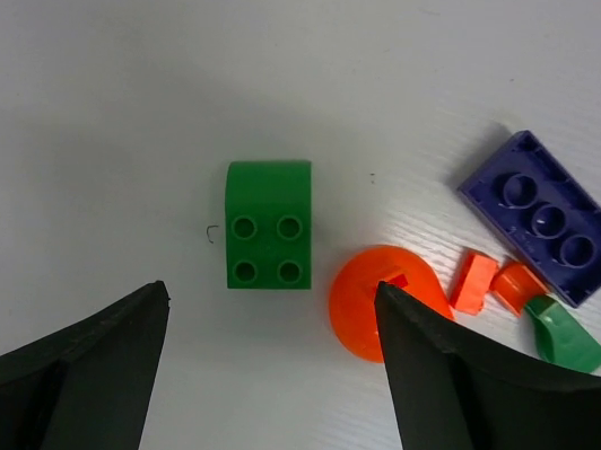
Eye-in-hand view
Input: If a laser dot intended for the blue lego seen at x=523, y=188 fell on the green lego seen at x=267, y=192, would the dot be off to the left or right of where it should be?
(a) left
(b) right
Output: a
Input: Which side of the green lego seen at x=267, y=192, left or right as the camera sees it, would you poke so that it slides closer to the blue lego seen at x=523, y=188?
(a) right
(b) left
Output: b
